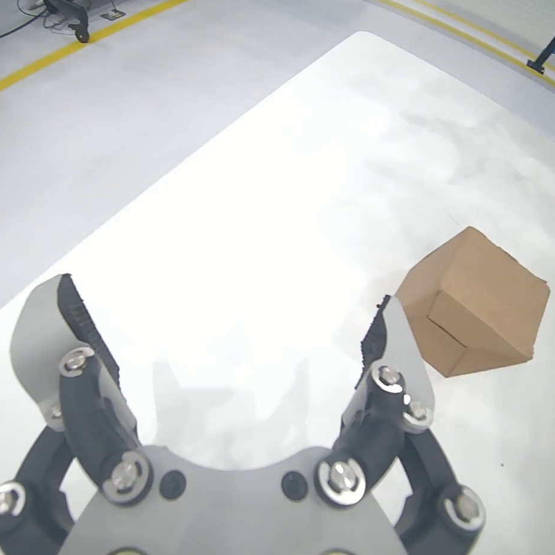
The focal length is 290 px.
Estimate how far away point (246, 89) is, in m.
1.417
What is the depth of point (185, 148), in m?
1.208
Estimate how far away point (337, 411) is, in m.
0.232
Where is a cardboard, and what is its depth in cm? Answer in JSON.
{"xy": [472, 306], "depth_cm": 19.3}
